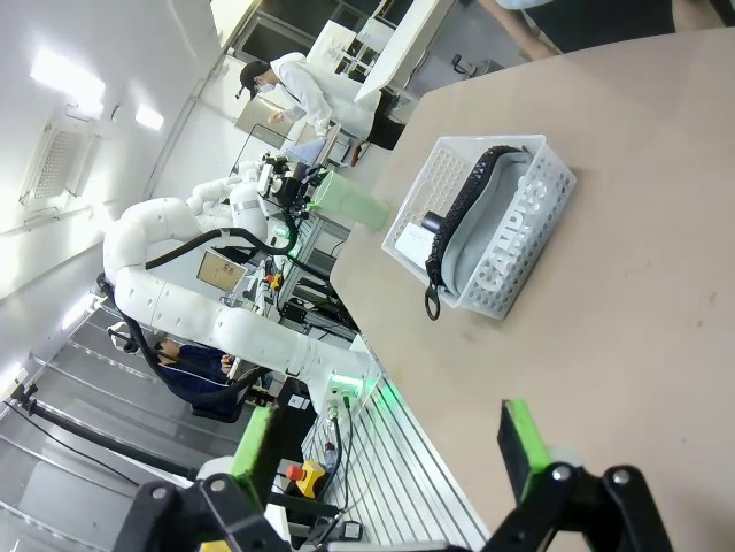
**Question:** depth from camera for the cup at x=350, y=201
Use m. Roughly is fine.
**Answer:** Approximately 0.9 m.

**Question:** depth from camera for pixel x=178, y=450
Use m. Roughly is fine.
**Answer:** Approximately 3.6 m.

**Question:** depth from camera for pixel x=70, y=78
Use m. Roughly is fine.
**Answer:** Approximately 1.9 m.

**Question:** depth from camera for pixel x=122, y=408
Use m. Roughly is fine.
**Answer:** Approximately 3.5 m.

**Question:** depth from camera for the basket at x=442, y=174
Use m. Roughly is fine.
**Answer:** Approximately 0.7 m.

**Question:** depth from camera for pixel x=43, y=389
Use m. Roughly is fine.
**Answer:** Approximately 2.9 m.

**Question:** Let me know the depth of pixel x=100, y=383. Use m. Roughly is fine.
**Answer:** Maybe 3.5 m.

